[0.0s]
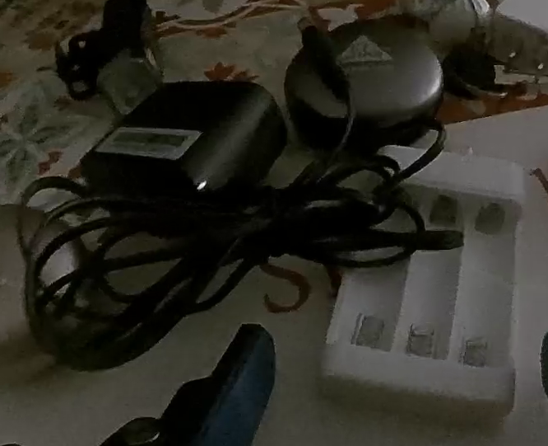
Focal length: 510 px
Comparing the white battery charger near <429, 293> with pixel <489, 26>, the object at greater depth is pixel <489, 26>.
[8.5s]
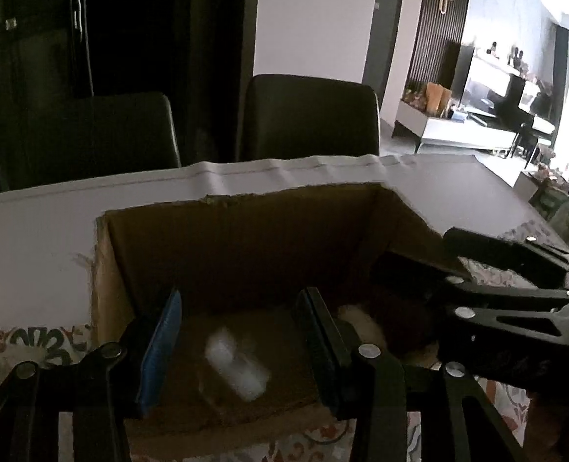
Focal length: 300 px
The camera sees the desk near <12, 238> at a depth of 308 millimetres.
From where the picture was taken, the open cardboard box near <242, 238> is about 228 millimetres away.
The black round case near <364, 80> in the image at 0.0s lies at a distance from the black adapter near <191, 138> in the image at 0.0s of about 57 millimetres.
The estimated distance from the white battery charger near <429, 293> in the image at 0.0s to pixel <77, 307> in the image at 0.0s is 92 millimetres.
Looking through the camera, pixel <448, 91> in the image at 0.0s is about 180 millimetres away.
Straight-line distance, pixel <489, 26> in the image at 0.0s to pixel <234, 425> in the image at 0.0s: 171 millimetres.
